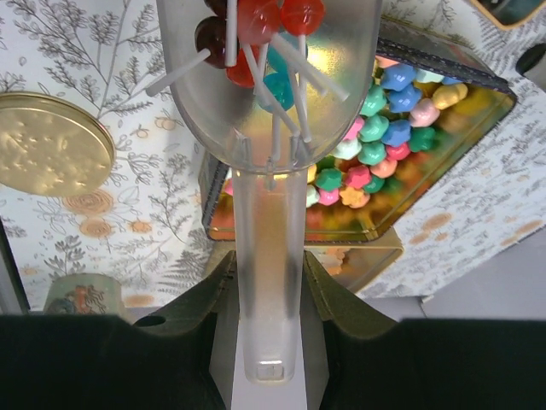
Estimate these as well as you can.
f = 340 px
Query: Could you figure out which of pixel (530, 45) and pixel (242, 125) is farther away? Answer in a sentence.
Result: That would be pixel (530, 45).
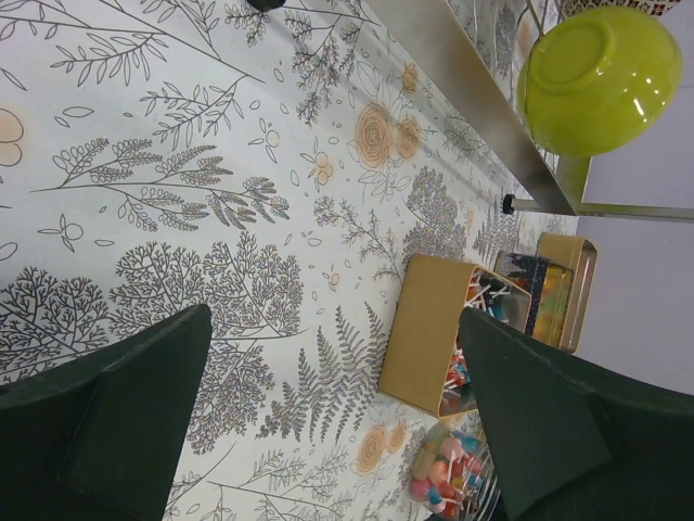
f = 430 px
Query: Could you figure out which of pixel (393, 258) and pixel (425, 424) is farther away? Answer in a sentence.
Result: That would be pixel (425, 424).
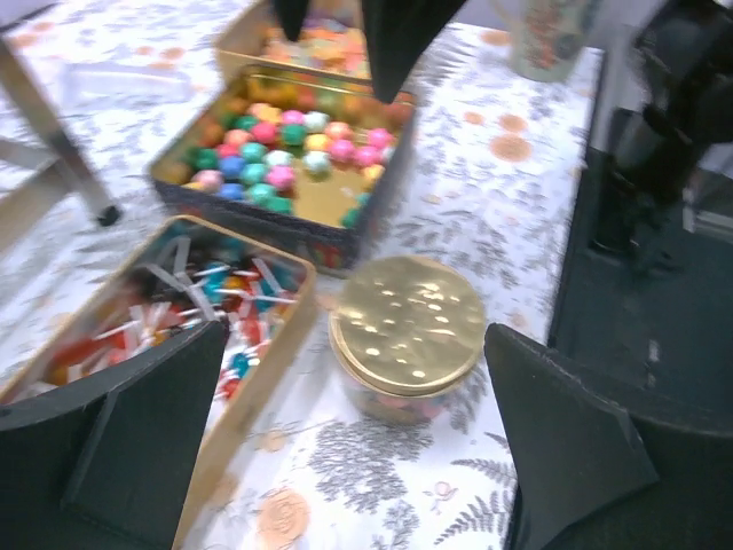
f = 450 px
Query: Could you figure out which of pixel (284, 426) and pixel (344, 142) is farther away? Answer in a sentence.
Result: That would be pixel (344, 142).
